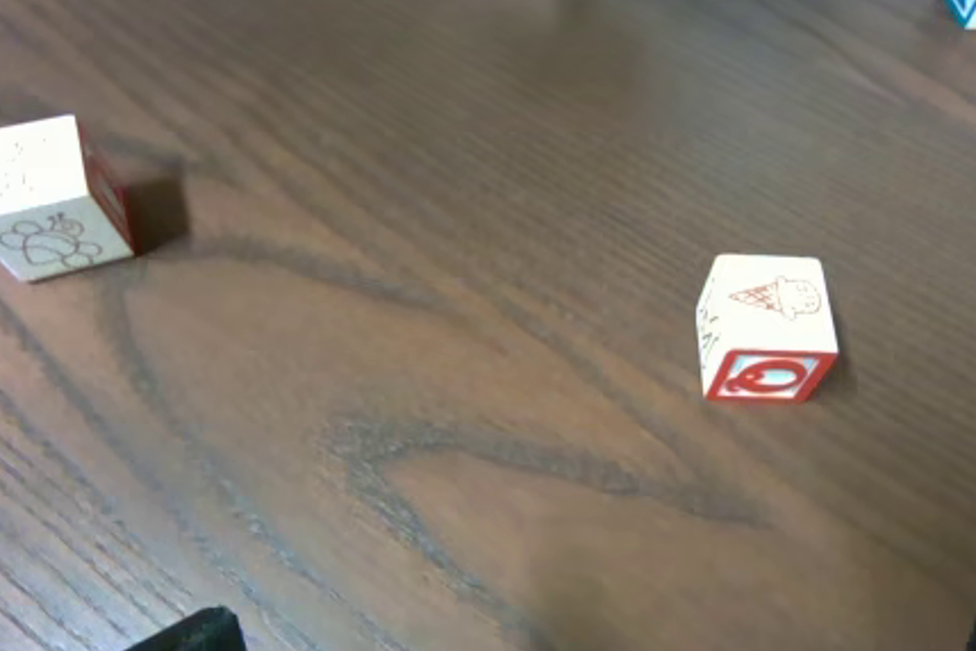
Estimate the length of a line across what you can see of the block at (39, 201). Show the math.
Real size ≈ 4.1 cm
Opposite edges: (23, 123), (54, 274)
Size in pixels = √((54 − 23)² + (274 − 123)²) = 154 px
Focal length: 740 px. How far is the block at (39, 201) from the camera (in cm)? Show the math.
Distance from the camera = focal length × real size / size in pixels = 740 × 4.1 / 154 = 19.7 cm
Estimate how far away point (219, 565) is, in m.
0.18
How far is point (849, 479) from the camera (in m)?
0.20
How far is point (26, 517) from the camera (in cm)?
18.0
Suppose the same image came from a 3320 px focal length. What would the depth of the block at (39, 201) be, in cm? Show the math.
Distance from the camera = focal length × real size / size in pixels = 3320 × 4.1 / 154 = 88.4 cm
